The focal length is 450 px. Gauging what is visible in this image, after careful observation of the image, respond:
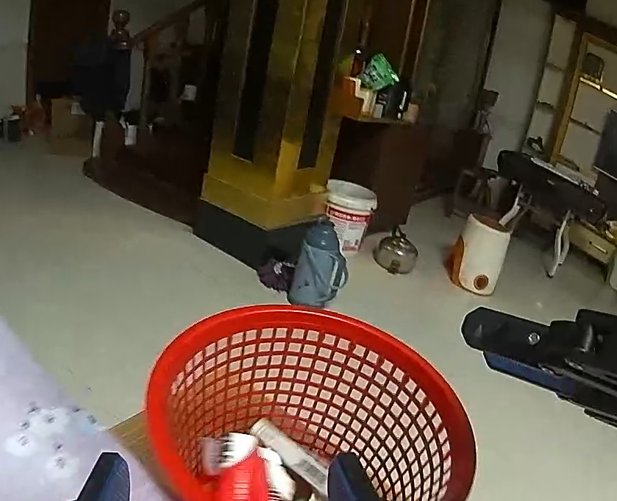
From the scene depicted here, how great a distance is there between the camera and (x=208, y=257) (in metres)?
2.155

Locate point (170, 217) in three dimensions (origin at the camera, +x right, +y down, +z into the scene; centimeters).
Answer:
(-77.7, -20.4, 250.6)

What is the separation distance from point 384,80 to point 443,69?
2.287 metres

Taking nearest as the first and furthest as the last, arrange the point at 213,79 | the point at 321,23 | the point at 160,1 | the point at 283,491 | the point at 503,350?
1. the point at 503,350
2. the point at 283,491
3. the point at 321,23
4. the point at 213,79
5. the point at 160,1

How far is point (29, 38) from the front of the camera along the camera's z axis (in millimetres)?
3652

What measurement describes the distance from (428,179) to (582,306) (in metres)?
1.642

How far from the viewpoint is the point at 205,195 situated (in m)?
2.220

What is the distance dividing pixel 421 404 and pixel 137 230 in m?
2.201

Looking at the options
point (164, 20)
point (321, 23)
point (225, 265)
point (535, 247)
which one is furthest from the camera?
point (535, 247)

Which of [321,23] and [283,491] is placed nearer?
[283,491]

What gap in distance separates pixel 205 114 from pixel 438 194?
2181 mm

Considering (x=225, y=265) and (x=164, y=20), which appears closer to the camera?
(x=225, y=265)

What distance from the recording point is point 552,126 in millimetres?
4294

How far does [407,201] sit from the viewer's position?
2969mm

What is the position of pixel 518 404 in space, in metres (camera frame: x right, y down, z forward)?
(0.900, 0.584, 1.666)

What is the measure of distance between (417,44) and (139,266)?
2215mm

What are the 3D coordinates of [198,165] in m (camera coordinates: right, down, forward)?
(-0.625, -0.509, 2.576)

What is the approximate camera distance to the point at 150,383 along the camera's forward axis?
0.238 meters

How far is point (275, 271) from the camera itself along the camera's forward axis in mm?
2034

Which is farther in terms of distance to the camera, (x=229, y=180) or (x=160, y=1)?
(x=160, y=1)

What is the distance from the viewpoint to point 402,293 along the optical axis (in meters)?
2.268

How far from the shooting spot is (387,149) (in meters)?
2.549

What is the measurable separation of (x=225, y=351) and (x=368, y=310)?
5.747 ft
